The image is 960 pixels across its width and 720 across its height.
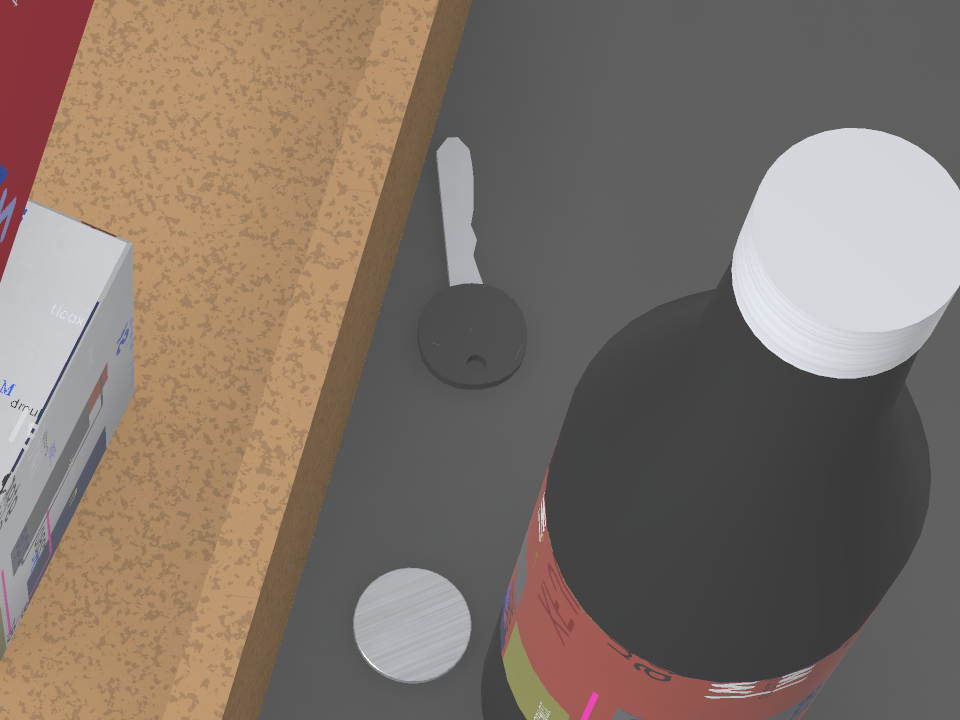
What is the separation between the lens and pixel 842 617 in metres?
0.52

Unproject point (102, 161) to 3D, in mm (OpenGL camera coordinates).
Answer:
(-78, 41, -688)

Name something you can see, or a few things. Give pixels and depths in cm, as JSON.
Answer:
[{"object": "key", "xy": [467, 302], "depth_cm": 68.4}, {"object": "coin", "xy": [412, 625], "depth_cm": 65.9}]

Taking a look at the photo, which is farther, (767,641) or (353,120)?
(353,120)

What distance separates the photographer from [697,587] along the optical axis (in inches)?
20.19

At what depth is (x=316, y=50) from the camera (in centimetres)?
70.2

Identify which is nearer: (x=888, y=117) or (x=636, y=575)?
(x=636, y=575)

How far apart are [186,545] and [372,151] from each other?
12.5 centimetres

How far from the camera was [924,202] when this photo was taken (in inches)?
17.64

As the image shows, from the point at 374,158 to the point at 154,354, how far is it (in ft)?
0.40

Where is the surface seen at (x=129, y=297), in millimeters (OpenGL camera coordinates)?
(-65, 12, -619)

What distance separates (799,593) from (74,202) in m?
0.23

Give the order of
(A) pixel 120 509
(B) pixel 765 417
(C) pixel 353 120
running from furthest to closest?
1. (A) pixel 120 509
2. (C) pixel 353 120
3. (B) pixel 765 417

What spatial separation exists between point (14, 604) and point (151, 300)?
0.08m

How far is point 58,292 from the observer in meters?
0.59

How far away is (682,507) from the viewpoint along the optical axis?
1.650 feet

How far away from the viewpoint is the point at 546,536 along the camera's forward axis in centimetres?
55.1

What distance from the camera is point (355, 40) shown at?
704 millimetres
